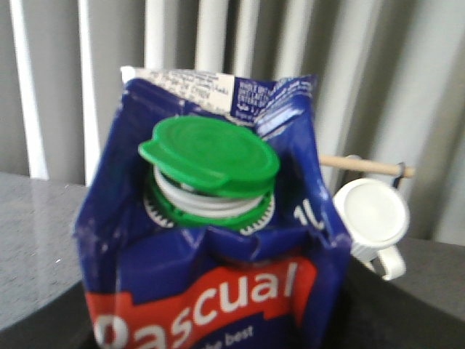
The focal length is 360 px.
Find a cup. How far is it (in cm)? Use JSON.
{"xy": [372, 209], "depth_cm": 37.5}
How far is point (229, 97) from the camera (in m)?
0.104
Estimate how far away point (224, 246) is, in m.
0.067
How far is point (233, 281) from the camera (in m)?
0.072
